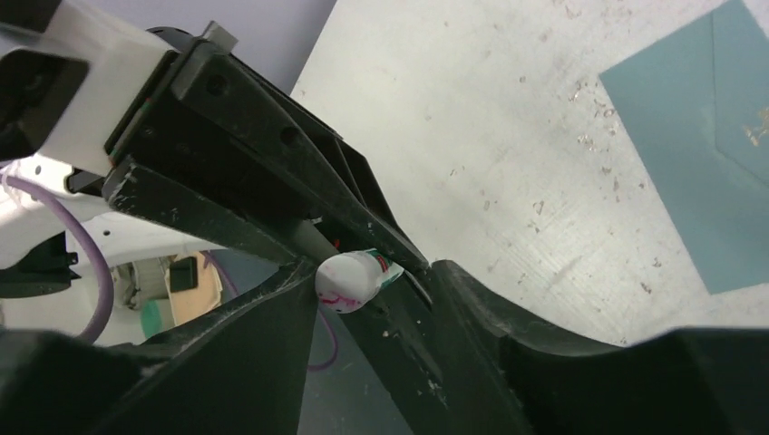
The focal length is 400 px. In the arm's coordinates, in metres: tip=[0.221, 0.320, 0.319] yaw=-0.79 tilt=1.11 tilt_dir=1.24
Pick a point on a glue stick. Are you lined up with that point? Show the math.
Glue stick: pixel (356, 272)
Spot straight below the gripper: (373, 265)
Offset right in the picture ≈ 0.004 m
Offset up in the picture ≈ -0.002 m
Picture right, in the arm's axes = (cos(yaw), sin(yaw)) = (cos(-0.79), sin(-0.79)) = (0.704, -0.710)
Picture up, in the arm's axes = (-sin(yaw), cos(yaw)) = (0.710, 0.704)
Move = offset right × picture right + offset up × picture up = 0.004 × (0.704, -0.710) + (-0.002) × (0.710, 0.704) = (0.001, -0.004) m
New position = tip + move = (0.221, 0.320) + (0.001, -0.004) = (0.222, 0.316) m
Distance to move = √(0.001² + (-0.004)²) = 0.004 m
Lined up (within 0.02 m)? 0.004 < 0.02, so yes
